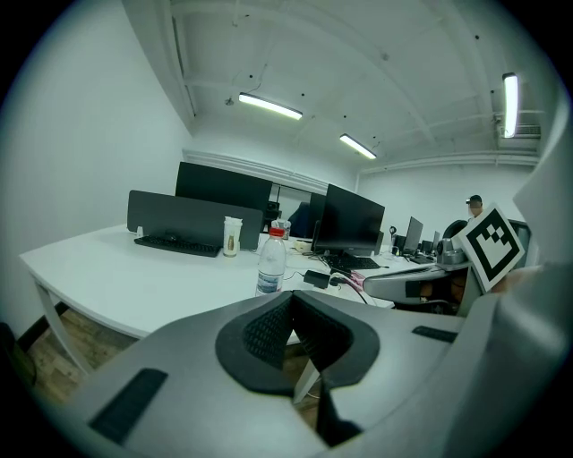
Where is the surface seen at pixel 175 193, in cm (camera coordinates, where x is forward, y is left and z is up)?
(67.9, 69.2, 20.2)

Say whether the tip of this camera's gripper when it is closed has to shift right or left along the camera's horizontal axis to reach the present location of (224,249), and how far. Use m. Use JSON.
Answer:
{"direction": "left", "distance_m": 0.328}

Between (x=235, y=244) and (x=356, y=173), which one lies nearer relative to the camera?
(x=235, y=244)

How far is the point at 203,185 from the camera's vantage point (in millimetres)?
730

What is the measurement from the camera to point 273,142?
3.262 meters

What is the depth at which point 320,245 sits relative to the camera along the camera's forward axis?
765 mm

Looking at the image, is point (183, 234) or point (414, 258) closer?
point (183, 234)

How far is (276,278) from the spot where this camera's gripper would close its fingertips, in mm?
194

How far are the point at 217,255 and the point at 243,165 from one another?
299.8cm

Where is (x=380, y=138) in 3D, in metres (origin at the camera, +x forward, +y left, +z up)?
(2.801, -2.404, 2.335)

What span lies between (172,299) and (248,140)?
3.720 meters

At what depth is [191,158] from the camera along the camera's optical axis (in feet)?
8.580

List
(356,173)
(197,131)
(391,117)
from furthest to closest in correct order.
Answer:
(356,173) → (197,131) → (391,117)

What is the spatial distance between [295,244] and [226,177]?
0.684 meters

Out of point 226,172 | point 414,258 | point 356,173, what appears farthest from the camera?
point 356,173

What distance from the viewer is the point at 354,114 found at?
7.615ft

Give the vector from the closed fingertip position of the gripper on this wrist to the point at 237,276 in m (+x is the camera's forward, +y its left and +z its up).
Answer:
(0.364, 0.199, -0.136)

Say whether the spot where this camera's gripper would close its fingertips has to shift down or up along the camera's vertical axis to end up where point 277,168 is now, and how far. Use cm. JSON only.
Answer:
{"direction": "up", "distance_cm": 151.5}

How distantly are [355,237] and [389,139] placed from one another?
12.130ft

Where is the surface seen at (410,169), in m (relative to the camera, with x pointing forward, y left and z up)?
(2.762, -3.277, 1.539)

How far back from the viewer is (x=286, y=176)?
11.643ft

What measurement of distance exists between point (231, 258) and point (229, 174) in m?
0.507

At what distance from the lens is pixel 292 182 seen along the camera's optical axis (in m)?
3.711

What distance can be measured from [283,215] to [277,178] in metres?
1.141

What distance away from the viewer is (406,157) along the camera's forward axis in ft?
9.070

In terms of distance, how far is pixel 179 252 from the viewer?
0.527m

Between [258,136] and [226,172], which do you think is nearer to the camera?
[226,172]
